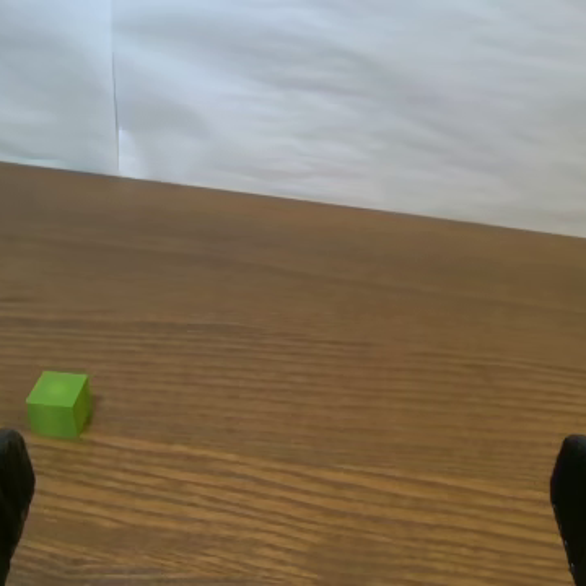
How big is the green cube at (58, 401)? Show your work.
Real size ≈ 3.7 cm
Opposite edges: (58, 373), (58, 437)
Size in the image = 437 - 373 = 64 px
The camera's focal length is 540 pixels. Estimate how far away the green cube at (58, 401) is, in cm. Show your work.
Distance from the camera = focal length * real size / size in the image = 540 * 3.7 / 64 = 31.2 cm
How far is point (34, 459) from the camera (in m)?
0.29
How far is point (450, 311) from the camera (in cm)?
46.6
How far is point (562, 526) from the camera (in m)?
0.10
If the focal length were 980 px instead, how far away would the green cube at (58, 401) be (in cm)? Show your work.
Distance from the camera = focal length * real size / size in the image = 980 * 3.7 / 64 = 56.7 cm
